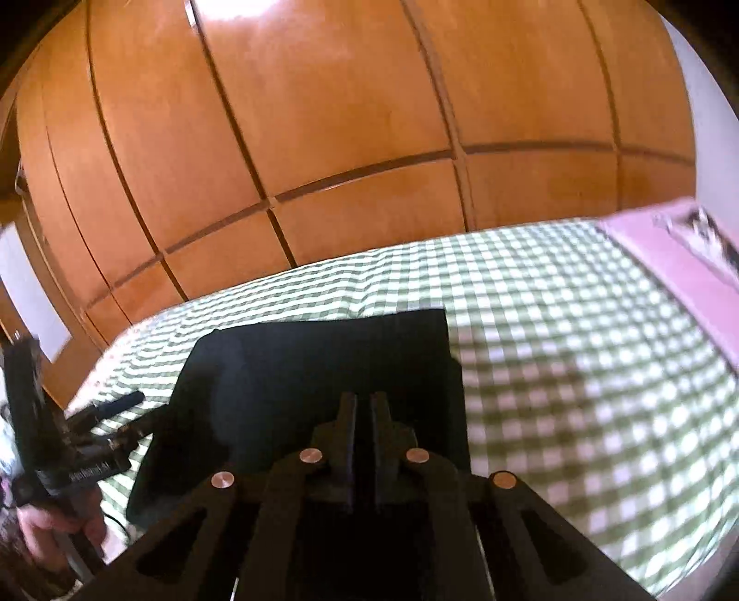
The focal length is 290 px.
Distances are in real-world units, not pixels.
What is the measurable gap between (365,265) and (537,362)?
32.9 cm

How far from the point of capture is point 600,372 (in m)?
0.188

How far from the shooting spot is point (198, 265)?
0.633 metres

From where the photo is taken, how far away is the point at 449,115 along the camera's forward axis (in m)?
0.383

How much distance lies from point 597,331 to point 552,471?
16.8cm

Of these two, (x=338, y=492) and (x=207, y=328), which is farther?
(x=207, y=328)

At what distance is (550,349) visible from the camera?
0.230 metres

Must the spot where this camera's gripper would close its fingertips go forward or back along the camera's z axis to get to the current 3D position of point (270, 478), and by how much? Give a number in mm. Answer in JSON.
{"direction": "back", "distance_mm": 64}

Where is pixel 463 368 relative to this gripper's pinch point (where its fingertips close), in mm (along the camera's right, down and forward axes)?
(91, 10, 119)

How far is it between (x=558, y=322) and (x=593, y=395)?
100 mm

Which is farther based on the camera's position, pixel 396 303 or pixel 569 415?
pixel 396 303

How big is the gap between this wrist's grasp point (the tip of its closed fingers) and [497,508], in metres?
0.083

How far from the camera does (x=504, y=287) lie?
1.059 ft

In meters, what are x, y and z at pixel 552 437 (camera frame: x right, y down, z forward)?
(0.141, 0.089, 0.164)

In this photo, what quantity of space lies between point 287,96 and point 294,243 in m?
0.311

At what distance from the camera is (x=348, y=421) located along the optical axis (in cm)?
9.6

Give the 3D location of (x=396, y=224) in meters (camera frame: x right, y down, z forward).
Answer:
(0.063, -0.183, 0.528)

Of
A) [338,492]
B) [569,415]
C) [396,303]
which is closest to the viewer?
[338,492]

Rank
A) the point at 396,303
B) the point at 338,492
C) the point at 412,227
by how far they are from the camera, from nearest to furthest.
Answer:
the point at 338,492 < the point at 396,303 < the point at 412,227

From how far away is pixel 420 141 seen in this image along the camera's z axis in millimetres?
422

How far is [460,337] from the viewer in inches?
11.01

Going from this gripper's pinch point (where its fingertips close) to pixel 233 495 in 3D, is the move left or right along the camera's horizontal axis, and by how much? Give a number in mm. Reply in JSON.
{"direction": "left", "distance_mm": 35}

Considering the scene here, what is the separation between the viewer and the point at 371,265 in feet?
1.554

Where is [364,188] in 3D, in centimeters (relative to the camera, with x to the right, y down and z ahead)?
(-0.1, -24.3, 49.1)

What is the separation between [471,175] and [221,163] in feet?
1.634

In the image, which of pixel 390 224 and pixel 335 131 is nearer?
pixel 335 131

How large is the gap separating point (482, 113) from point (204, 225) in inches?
24.82
